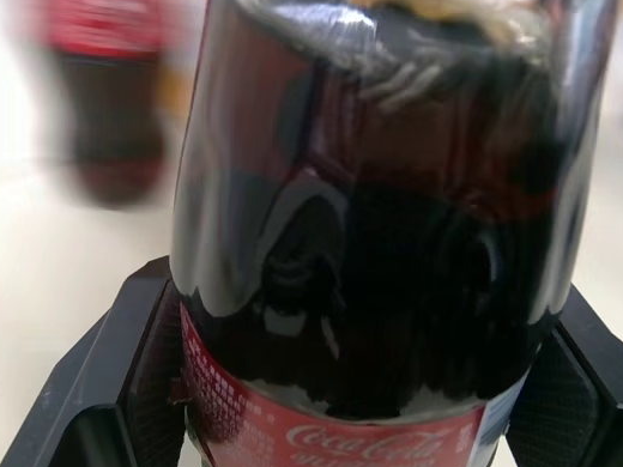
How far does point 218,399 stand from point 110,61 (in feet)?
0.478

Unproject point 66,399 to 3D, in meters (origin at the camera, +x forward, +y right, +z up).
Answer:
(0.058, -0.031, -0.021)

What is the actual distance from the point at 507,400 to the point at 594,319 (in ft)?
0.066

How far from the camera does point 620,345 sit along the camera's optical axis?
0.221 feet

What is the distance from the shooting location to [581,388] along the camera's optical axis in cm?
6.3

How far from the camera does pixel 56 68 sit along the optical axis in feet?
0.547

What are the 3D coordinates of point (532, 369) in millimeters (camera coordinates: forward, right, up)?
(70, 32, -20)

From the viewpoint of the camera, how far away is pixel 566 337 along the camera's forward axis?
0.069 metres

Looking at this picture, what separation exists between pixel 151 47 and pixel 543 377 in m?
0.161

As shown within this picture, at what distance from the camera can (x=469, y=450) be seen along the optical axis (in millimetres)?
64

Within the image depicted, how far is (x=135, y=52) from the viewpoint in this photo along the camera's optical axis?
0.545 feet

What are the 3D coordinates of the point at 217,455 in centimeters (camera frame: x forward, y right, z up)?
(6.7, -1.3, -3.1)

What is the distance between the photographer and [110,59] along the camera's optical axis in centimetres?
16.5

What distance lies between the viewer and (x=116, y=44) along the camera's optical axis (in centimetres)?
16.2

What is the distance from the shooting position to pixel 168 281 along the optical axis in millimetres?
74

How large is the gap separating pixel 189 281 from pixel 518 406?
5.3 centimetres
